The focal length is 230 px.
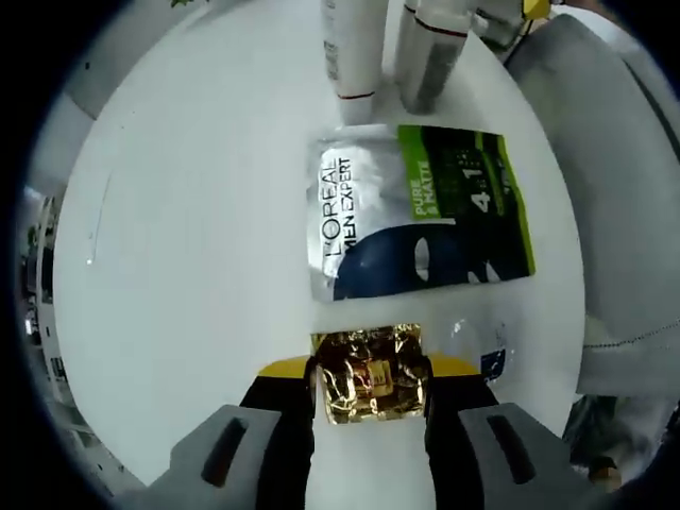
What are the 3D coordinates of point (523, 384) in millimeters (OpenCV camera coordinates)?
(125, 95, 122)

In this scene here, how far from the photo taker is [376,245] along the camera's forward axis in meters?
0.129

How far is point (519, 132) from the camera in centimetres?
15.0

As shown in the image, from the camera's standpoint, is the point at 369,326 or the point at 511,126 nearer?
the point at 369,326

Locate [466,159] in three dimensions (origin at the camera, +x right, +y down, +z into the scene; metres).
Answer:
(0.075, -0.073, 0.138)

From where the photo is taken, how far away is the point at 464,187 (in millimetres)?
135

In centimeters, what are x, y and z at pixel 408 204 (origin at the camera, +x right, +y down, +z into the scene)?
(2.8, -3.5, 13.2)

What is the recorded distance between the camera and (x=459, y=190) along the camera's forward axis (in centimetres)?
13.4

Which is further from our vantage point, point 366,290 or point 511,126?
point 511,126

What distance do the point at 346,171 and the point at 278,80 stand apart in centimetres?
13.7

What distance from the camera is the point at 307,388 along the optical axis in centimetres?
7.9

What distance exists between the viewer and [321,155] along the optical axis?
139 millimetres

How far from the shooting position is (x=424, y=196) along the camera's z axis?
0.133 meters

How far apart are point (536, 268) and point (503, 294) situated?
4.0 cm

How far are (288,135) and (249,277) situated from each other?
106 millimetres

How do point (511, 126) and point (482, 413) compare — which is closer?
point (482, 413)

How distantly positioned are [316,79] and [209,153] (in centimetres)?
11.5

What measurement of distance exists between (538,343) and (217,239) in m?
0.249

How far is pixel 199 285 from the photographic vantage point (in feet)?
0.417

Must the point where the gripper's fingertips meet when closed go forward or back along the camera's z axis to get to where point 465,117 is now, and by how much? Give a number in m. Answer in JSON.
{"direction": "forward", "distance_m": 0.025}

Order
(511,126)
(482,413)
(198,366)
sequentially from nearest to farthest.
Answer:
(482,413)
(198,366)
(511,126)

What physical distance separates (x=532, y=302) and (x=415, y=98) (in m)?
0.173

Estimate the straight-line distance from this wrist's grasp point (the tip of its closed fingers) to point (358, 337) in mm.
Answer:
7

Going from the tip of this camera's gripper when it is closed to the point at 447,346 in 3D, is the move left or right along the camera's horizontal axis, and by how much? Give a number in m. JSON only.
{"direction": "right", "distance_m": 0.055}

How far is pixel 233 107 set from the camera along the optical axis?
14.7cm

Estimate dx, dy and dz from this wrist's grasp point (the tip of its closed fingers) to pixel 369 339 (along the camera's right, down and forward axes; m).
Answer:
(0.006, -0.005, 0.001)

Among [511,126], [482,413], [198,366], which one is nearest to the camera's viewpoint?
[482,413]
